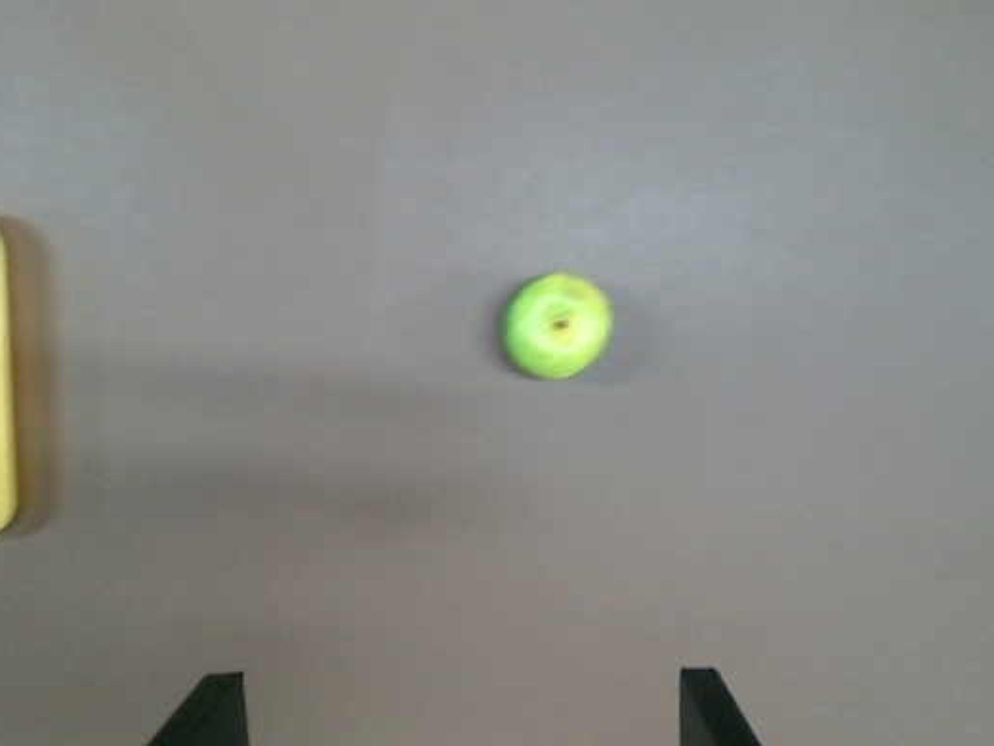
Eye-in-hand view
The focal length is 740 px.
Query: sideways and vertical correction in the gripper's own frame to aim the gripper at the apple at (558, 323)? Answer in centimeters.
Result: right by 4.7 centimeters / up by 8.2 centimeters
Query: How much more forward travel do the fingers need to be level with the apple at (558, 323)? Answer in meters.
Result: 0.380 meters
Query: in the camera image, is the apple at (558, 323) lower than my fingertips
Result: no
